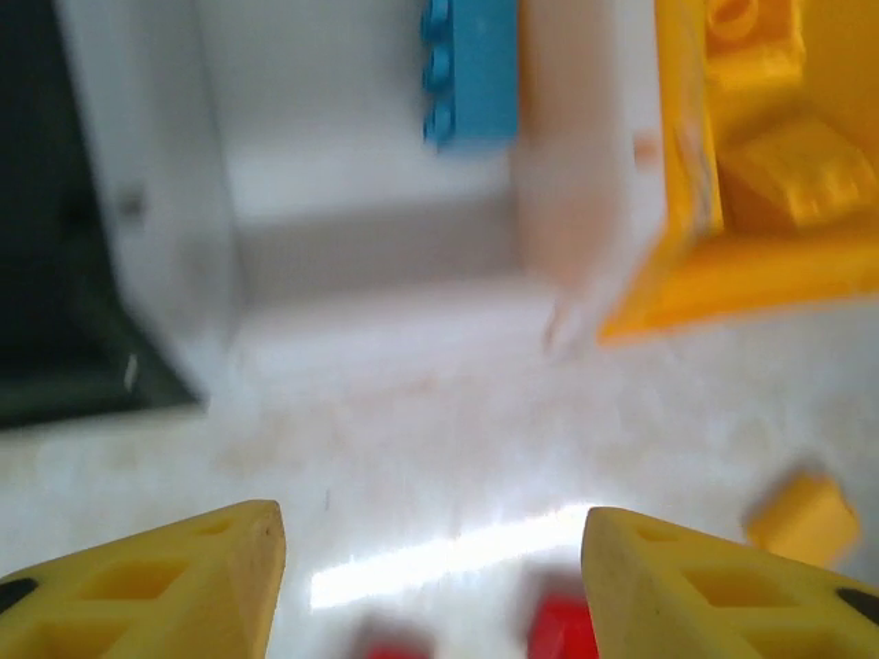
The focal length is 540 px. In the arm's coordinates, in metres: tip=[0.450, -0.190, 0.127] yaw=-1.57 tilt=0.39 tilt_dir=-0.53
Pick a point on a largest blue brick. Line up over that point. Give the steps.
Largest blue brick: at (471, 35)
Where the gripper would land: (374, 389)
Offset right in the image ≈ 0.025 m
Offset up in the image ≈ 0.112 m
Image right, in the arm's axes = (cos(yaw), sin(yaw)) = (cos(-1.57), sin(-1.57)) = (0.001, -1.000)
Image up, in the arm's axes = (-sin(yaw), cos(yaw)) = (1.000, 0.001)
Move = offset right * image right + offset up * image up = 0.025 * (0.001, -1.000) + 0.112 * (1.000, 0.001) = (0.112, -0.025) m
Goal = tip + move = (0.450, -0.190) + (0.112, -0.025) = (0.562, -0.215) m
Distance to move = sqrt(0.112^2 + (-0.025)^2) = 0.115 m
Already lined up (within 0.02 m)? 0.115 >= 0.02, so no
